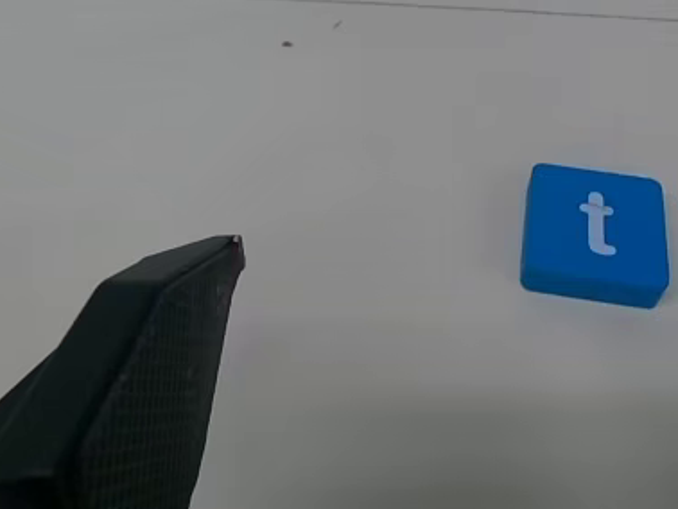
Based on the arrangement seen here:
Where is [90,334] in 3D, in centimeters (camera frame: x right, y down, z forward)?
(-2.4, 0.8, 7.2)

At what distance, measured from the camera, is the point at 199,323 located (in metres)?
0.088

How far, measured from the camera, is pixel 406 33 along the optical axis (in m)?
0.217

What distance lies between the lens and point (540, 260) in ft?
0.489

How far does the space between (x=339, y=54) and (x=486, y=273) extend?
0.088 metres

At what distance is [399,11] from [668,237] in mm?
111

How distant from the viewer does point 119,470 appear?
6.7 cm

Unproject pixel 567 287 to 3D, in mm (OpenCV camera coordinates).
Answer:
(50, 7, 153)

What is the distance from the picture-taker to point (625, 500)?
0.117 m

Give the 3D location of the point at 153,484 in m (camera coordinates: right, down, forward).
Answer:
(-0.018, 0.023, 0.074)

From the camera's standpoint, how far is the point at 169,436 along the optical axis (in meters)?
0.078

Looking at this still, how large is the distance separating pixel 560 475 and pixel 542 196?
0.062 meters

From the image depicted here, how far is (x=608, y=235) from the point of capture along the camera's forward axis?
0.152 meters

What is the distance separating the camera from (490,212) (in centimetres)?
17.4

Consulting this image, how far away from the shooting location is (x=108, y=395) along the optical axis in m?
0.066

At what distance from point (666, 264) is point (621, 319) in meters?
0.016

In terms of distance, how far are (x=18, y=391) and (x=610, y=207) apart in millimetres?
128
